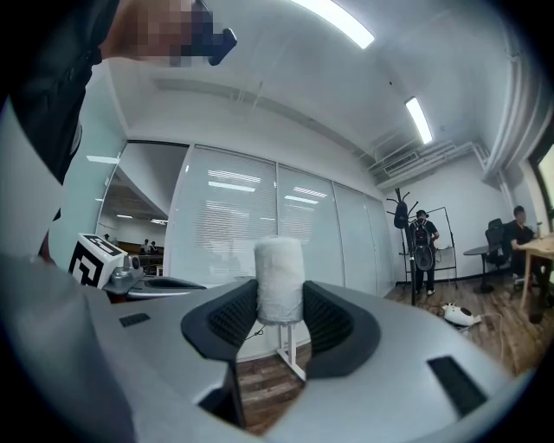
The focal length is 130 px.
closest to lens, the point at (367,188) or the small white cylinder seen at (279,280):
small white cylinder seen at (279,280)
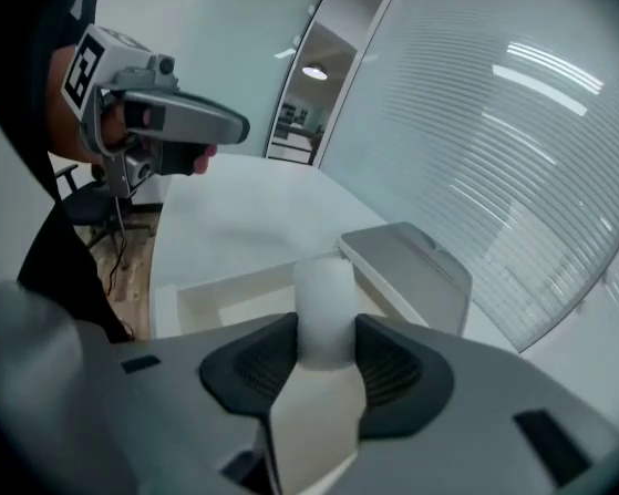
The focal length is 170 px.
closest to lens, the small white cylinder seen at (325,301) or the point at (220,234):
small white cylinder seen at (325,301)
